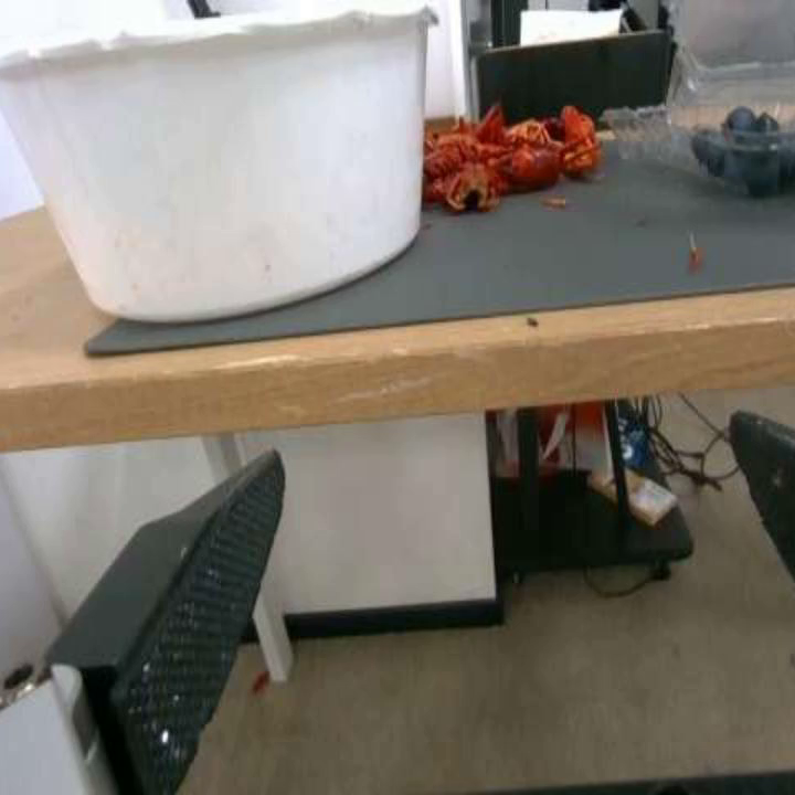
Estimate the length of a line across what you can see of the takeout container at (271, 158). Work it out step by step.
Actual size ~ 17.8 cm
Endpoints: (40, 187), (422, 140)
Size in pixels = sqrt((422 - 40)**2 + (187 - 140)**2) = 385 px
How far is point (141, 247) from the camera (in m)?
0.233
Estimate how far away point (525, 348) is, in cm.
20.9
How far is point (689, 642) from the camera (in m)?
1.080
